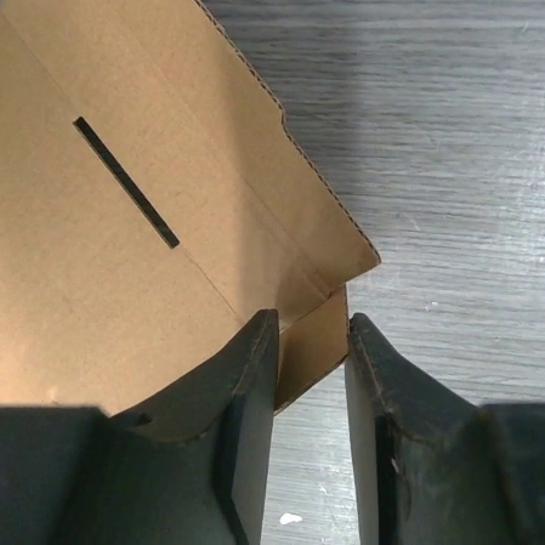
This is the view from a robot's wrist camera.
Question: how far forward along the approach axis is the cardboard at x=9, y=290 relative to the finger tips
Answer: around 1.2 in

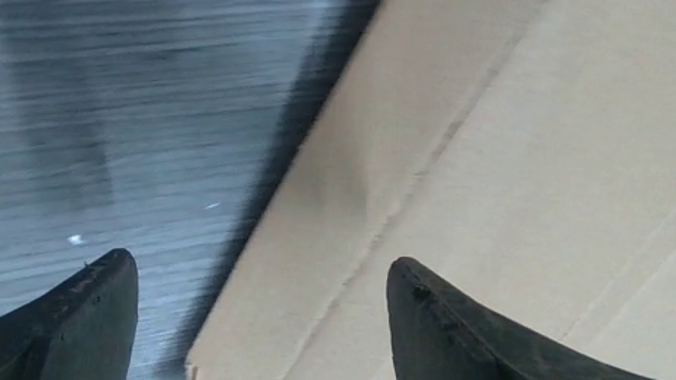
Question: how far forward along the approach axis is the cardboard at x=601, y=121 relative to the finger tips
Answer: around 2.3 in

